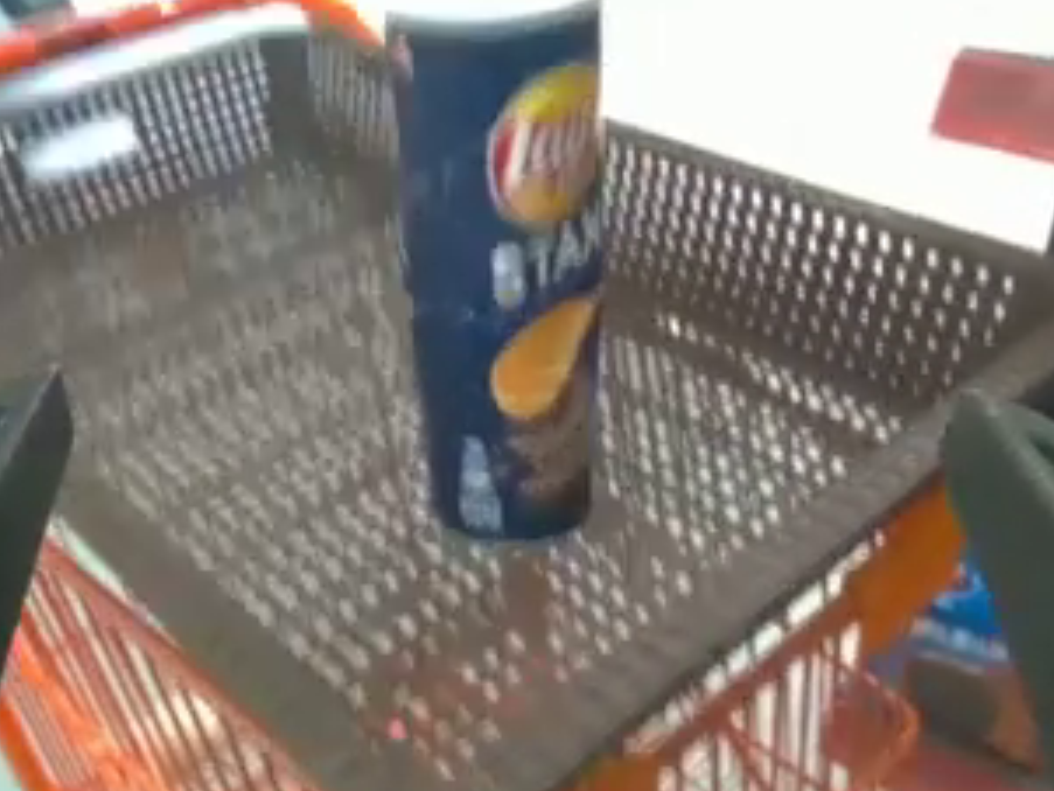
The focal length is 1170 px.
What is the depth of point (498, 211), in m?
0.356
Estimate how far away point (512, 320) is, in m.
0.382
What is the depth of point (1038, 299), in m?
0.444
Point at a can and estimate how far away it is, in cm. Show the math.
Position in the image: (502, 250)
Edge pixels: (404, 274), (603, 268)
Size in pixels = √((603 - 404)² + (274 - 268)²) = 199 px
Physical size ≈ 6.6 cm
Depth = focal length × physical size / size in pixels = 1170 × 6.6 / 199 = 38.8 cm
